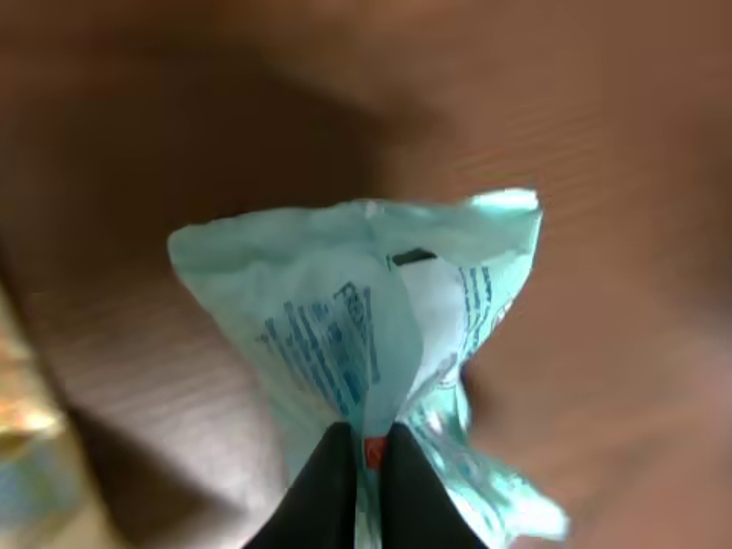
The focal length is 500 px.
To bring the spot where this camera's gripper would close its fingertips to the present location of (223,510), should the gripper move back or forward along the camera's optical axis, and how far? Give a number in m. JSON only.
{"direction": "forward", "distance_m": 0.057}

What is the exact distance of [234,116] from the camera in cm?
14.6

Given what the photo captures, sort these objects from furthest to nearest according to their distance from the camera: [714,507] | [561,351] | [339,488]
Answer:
[714,507] → [561,351] → [339,488]

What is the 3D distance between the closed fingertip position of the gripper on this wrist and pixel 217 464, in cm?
7.5

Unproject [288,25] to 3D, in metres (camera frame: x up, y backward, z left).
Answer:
(0.075, -0.149, 0.023)

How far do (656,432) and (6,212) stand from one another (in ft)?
0.771

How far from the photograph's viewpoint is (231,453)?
152 millimetres

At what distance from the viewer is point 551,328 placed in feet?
0.589

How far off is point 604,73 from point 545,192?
0.164 ft

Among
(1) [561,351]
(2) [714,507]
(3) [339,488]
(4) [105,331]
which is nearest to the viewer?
(3) [339,488]

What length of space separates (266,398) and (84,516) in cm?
5.5

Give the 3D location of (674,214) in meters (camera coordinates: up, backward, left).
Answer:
(0.023, -0.191, -0.120)

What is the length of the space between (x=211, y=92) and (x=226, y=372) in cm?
8.3

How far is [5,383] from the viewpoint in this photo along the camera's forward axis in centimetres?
12.3

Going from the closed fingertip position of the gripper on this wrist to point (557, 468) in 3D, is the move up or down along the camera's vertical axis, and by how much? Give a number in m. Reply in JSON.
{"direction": "down", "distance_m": 0.038}

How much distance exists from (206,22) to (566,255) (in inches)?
5.54

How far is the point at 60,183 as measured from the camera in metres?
0.135

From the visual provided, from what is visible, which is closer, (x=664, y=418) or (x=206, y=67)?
(x=206, y=67)

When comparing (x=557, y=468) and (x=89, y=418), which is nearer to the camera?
(x=89, y=418)

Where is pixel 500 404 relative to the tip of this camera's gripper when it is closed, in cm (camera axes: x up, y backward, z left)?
(-1.2, -8.1, -5.0)

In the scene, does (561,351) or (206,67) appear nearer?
(206,67)

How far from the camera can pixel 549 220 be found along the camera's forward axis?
0.177 m

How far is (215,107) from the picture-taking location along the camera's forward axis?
0.144m

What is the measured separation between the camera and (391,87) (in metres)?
0.158

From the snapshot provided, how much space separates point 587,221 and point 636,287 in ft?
0.110

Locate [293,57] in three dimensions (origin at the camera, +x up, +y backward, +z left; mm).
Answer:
(66, -150, 22)

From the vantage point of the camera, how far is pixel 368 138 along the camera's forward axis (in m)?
0.157
